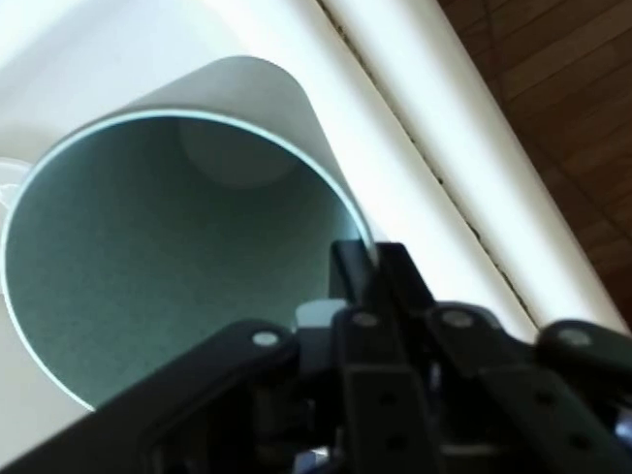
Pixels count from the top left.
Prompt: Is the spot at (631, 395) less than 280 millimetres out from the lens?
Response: yes

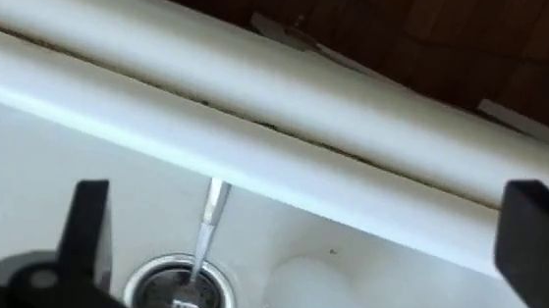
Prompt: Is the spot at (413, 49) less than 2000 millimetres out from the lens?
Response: yes

